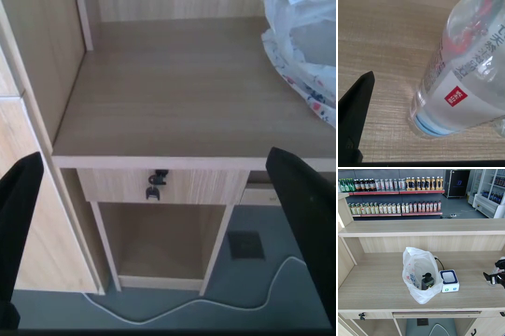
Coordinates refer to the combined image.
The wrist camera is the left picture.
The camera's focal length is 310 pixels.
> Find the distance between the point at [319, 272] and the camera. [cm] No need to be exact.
10
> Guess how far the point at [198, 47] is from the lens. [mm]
676
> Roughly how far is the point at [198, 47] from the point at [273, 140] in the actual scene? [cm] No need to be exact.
30
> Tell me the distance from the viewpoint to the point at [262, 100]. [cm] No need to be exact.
57
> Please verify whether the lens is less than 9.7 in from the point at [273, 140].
no
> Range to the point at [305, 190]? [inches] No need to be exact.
4
